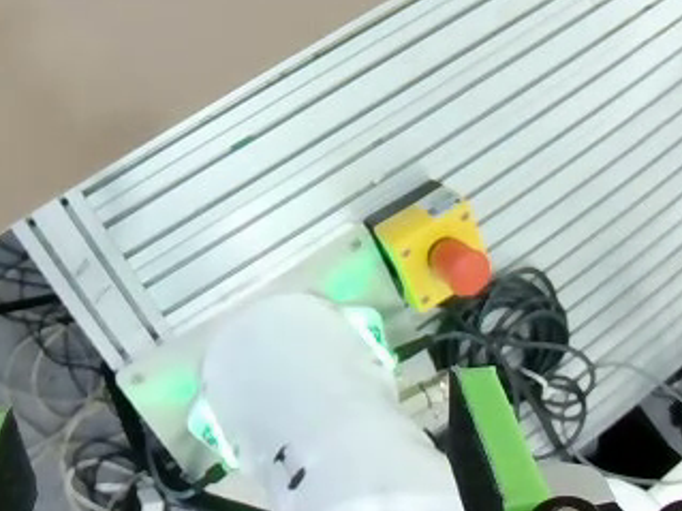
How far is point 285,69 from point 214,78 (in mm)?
170

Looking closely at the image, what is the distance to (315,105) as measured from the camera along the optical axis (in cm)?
60.4

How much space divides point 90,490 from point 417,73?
129.2cm

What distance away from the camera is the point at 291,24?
0.43 metres

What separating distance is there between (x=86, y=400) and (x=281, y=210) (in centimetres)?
101.2

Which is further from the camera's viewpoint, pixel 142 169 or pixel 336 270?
pixel 336 270

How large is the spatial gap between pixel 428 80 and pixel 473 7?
74 millimetres

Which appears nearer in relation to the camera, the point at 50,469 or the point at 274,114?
the point at 274,114

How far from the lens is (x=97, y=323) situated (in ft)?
1.97

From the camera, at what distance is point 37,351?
1398mm

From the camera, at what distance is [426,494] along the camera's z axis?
1.477 feet

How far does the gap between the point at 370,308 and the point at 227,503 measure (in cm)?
21.3

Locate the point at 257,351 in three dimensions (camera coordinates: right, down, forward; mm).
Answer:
(-63, 75, 596)

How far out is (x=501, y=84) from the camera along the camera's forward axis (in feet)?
2.18

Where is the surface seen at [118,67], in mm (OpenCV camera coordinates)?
(-119, -102, 398)

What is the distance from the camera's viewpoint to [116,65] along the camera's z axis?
39.8cm

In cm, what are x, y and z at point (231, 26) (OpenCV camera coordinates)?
(-5.9, -12.7, 41.4)

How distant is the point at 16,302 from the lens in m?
1.29

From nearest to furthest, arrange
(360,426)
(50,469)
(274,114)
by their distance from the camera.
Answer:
(360,426) < (274,114) < (50,469)

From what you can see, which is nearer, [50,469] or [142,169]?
[142,169]

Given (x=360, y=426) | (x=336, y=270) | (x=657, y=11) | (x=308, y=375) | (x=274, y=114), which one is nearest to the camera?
(x=360, y=426)

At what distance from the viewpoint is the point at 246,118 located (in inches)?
23.09

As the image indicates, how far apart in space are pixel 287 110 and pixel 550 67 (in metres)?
0.25
